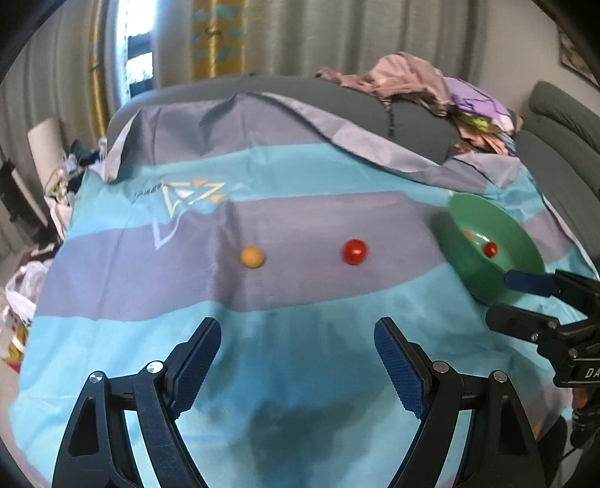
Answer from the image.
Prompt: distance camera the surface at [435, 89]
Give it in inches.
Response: It's roughly 17.0 in from the lens.

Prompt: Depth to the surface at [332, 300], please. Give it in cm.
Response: 24.6 cm, roughly.

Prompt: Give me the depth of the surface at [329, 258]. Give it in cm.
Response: Looks like 28.6 cm.

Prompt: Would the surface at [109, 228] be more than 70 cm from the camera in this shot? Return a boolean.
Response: False

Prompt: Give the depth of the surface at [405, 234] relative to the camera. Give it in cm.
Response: I'd estimate 30.3 cm.

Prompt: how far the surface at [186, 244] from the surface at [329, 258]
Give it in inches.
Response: It's about 7.2 in.

